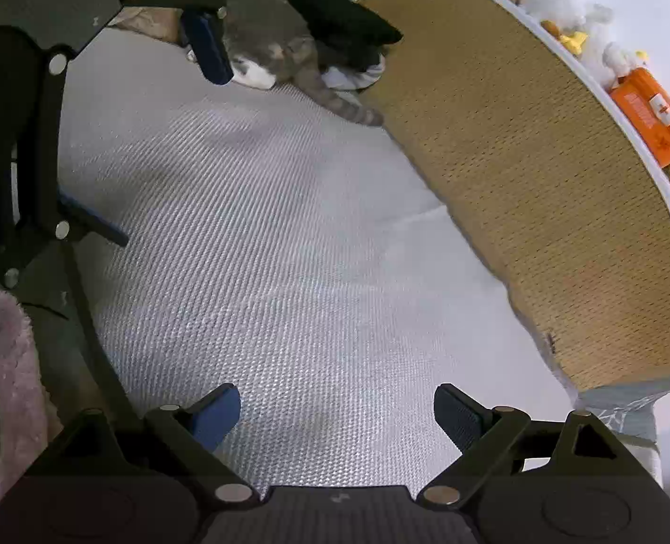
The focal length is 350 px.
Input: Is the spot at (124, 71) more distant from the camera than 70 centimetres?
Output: No.
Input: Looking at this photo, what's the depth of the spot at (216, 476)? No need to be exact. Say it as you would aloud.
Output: Six centimetres.
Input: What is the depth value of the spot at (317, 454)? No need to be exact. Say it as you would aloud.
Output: Twenty-three centimetres.
